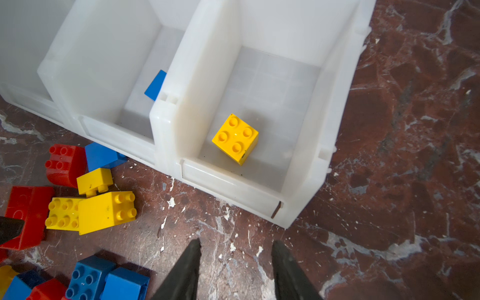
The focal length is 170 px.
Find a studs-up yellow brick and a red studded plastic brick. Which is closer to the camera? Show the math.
Studs-up yellow brick: pixel (235, 139), depth ≈ 15.5 cm
Red studded plastic brick: pixel (65, 166), depth ≈ 19.9 cm
Comparison: 15.5 < 19.9
Closer: studs-up yellow brick
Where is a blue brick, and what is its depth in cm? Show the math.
Position in the image: (92, 268)
Edge pixels: (72, 272), (104, 286)
Apparent size = √((104 − 72)² + (286 − 272)²) = 35 px
Physical size ≈ 3.5 cm
Distance from the camera = focal length × physical size / apparent size = 170 × 3.5 / 35 = 17.0 cm
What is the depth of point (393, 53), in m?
0.195
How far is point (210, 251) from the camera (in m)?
0.182
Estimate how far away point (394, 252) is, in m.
0.161
